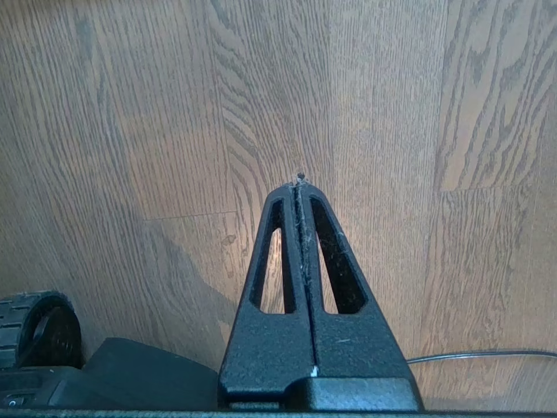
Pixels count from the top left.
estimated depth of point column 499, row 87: 16.9 inches
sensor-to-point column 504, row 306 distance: 21.4 inches
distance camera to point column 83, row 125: 17.0 inches
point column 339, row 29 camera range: 15.7 inches
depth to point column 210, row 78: 16.4 inches
